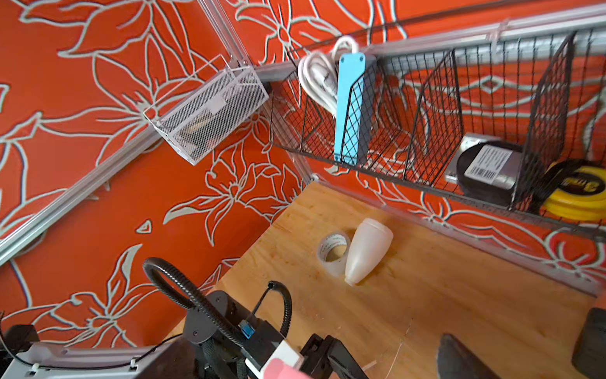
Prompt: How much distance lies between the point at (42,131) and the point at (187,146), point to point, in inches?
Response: It comes to 11.4 inches.

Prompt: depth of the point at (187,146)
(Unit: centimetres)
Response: About 60.0 centimetres.

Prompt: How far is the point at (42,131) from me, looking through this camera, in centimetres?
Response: Roughly 57.8 centimetres.

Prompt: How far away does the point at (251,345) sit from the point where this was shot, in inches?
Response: Estimated at 8.8 inches.

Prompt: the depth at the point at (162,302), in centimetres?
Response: Depth: 80.5 centimetres.

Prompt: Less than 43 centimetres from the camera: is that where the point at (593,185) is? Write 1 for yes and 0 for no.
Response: 1

